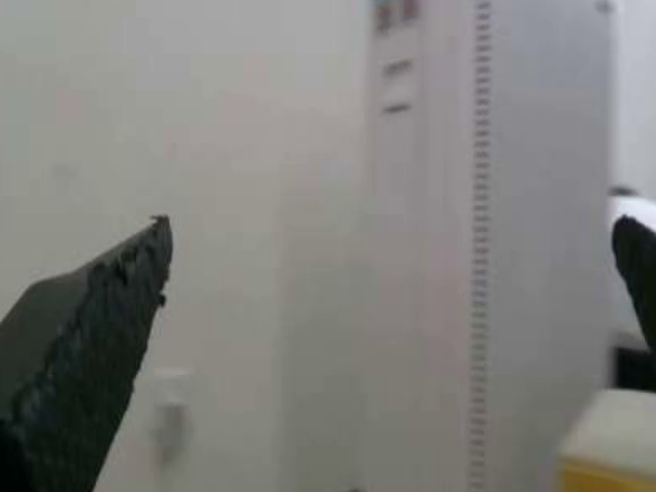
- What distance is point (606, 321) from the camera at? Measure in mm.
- 1209 mm.
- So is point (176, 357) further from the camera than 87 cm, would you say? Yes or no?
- Yes.
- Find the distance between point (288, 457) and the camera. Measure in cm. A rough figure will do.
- 142 cm.
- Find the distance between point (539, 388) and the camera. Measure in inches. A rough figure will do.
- 41 in.
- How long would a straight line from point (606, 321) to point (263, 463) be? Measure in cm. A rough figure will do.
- 86 cm.
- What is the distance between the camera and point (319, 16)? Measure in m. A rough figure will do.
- 1.44 m.
